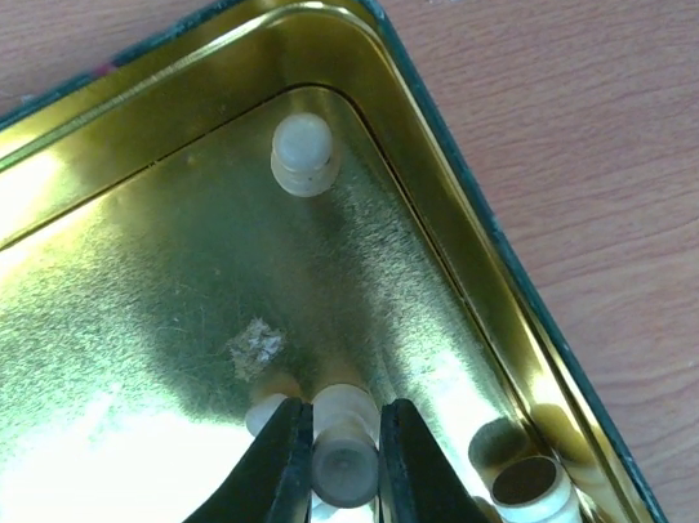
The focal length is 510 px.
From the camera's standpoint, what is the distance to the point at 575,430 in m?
0.089

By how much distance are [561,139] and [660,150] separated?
0.026 metres

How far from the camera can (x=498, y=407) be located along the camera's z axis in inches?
4.84

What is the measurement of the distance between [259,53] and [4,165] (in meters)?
0.045

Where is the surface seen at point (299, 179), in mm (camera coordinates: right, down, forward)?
(-10, -17, 105)

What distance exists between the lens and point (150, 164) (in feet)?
0.383

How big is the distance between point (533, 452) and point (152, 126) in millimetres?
113

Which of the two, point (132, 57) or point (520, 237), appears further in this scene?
point (520, 237)

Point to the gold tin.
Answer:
(427, 168)

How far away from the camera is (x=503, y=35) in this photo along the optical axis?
125mm

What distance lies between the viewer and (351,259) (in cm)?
12.1

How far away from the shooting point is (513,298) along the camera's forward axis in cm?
7.8

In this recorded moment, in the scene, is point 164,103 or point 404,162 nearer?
point 164,103

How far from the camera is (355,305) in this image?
0.121 m

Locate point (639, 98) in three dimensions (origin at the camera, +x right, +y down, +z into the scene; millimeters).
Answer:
(74, -41, 127)

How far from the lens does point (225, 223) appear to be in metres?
0.119

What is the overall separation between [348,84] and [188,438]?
0.091m
